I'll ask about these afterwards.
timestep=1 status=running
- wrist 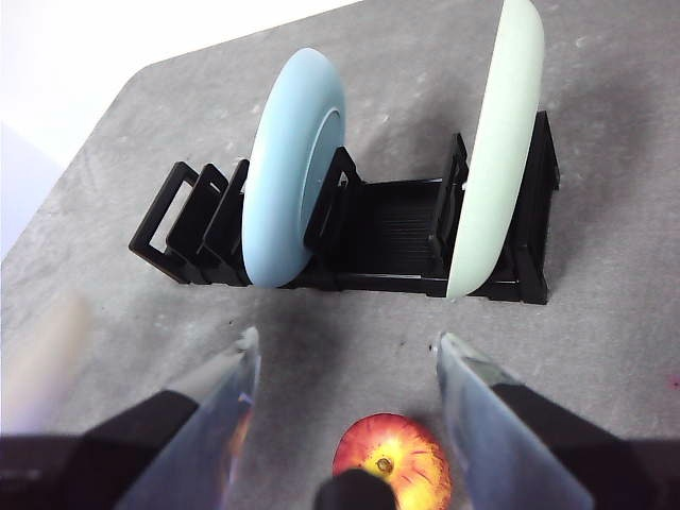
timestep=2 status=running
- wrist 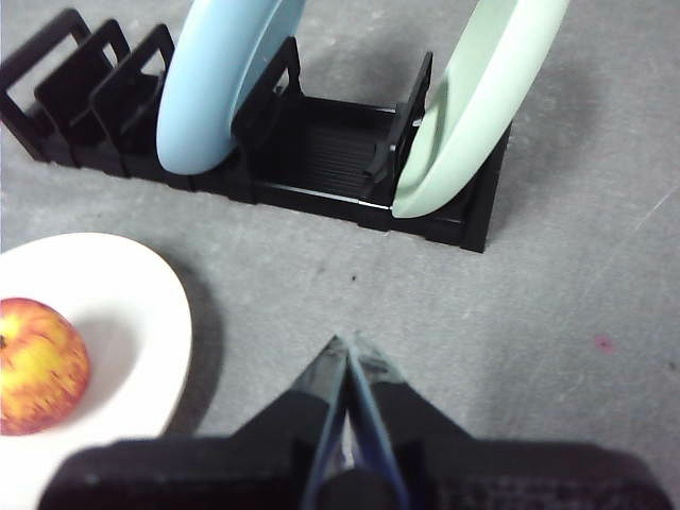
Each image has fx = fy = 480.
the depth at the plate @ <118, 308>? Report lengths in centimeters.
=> 32.6
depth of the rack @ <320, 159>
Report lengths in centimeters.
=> 39.9
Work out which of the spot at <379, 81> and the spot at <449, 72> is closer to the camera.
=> spot at <449, 72>
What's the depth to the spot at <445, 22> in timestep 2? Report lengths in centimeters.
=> 50.7
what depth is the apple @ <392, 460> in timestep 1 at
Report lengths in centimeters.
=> 28.6
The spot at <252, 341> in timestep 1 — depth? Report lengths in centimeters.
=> 12.4
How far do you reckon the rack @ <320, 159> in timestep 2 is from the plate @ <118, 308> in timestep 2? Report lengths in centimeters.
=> 19.0
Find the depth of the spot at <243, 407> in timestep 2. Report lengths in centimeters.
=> 29.2
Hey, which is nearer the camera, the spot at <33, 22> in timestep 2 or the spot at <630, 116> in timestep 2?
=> spot at <630, 116> in timestep 2
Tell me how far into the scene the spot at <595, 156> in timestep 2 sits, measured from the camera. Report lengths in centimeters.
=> 37.6
